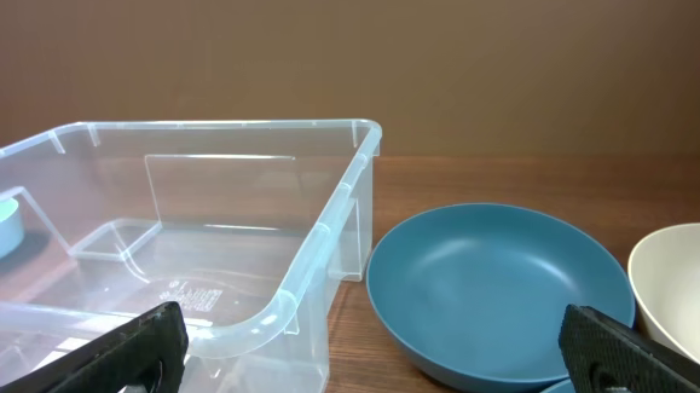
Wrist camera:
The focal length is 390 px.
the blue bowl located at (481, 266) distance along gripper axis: 0.25 m
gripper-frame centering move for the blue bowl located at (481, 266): 0.10 m right, 0.17 m down
